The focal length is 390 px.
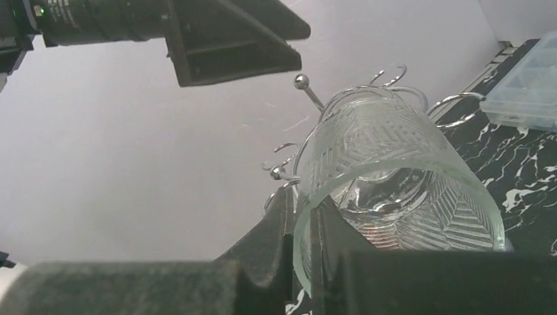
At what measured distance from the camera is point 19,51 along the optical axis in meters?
0.317

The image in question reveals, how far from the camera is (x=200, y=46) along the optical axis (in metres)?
0.264

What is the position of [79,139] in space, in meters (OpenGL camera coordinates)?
(-0.330, 0.030, -0.666)

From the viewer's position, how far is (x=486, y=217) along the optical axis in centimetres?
13.0

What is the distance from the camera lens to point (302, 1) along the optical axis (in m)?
0.691

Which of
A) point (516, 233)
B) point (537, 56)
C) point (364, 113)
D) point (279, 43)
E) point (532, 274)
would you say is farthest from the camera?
point (537, 56)

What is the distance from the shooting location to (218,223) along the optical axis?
2.516 ft

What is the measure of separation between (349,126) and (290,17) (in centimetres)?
23.0

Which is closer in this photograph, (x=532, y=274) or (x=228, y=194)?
(x=532, y=274)

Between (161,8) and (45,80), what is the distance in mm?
485

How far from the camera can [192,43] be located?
264mm

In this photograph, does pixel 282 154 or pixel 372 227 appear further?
pixel 282 154

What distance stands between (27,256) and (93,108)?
0.931ft

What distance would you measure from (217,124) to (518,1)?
0.621 m

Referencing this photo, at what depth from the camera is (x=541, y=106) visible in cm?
50.5

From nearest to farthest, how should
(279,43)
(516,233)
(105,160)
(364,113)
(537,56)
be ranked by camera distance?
(364,113) < (279,43) < (516,233) < (537,56) < (105,160)

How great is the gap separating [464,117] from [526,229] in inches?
11.25

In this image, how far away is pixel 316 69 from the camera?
2.409 feet

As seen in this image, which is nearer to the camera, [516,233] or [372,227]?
[372,227]

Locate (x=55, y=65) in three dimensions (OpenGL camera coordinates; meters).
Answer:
(-0.351, 0.146, -0.630)

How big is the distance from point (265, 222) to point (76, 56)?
64.1 centimetres

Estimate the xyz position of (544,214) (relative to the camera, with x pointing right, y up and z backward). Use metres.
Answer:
(0.313, -0.067, -0.427)

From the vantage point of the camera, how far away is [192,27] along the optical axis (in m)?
0.258
